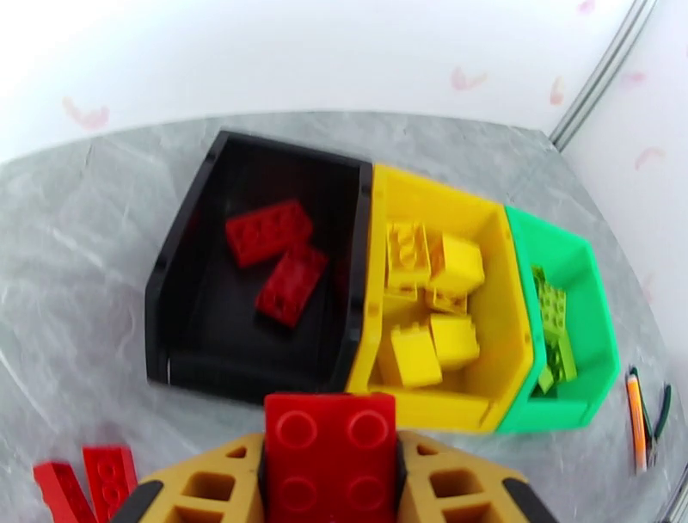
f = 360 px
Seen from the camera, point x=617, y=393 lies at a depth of 306 mm.
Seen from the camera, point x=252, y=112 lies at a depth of 387 mm.
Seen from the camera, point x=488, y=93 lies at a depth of 461 mm.
